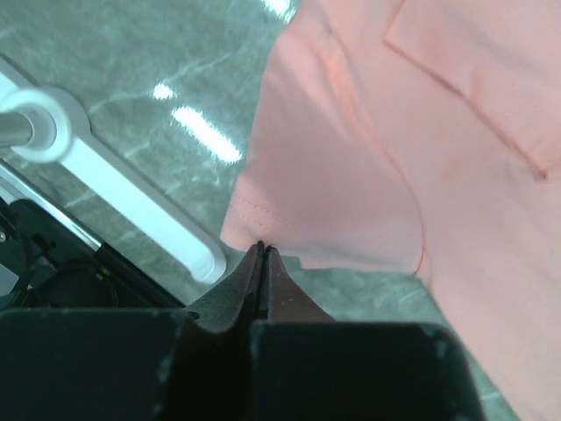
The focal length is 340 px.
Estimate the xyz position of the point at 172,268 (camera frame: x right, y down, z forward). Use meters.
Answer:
(-0.102, 0.054, 0.328)

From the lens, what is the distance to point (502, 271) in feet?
1.018

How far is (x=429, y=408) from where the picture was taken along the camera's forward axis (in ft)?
0.094

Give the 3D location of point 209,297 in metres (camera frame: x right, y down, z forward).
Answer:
(-0.018, 0.022, 0.090)

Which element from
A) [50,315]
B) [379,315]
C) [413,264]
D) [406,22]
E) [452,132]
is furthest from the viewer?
[379,315]

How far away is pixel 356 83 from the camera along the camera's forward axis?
0.866ft

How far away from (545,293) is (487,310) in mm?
54

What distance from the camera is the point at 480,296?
0.318 meters

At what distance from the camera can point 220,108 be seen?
0.276 m

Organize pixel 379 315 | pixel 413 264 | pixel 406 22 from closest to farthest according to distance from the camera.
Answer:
pixel 406 22, pixel 413 264, pixel 379 315

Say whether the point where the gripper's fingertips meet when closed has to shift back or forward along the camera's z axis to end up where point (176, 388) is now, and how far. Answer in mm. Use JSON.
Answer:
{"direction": "back", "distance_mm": 111}

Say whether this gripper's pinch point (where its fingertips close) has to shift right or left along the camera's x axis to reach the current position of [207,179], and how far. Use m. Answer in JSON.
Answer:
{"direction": "left", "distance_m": 0.056}

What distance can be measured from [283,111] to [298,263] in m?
0.136

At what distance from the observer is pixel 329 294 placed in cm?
32.9

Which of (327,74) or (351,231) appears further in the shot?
(351,231)

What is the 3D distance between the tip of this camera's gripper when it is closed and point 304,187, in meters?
0.143

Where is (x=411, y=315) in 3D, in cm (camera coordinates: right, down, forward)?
(12.9, 10.0, 33.3)

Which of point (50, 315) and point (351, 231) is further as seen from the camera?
point (351, 231)

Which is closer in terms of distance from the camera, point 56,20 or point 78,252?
point 56,20

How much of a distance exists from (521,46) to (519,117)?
0.051 metres

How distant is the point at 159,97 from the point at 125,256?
15.2 cm

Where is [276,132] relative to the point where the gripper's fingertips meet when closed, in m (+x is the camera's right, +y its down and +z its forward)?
(0.004, -0.083, 0.131)

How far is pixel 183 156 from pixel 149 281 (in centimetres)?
13.0

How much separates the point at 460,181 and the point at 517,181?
47 millimetres

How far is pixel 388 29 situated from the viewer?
0.251 m

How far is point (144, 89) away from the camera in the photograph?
27.4 centimetres

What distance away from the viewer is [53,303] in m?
0.261
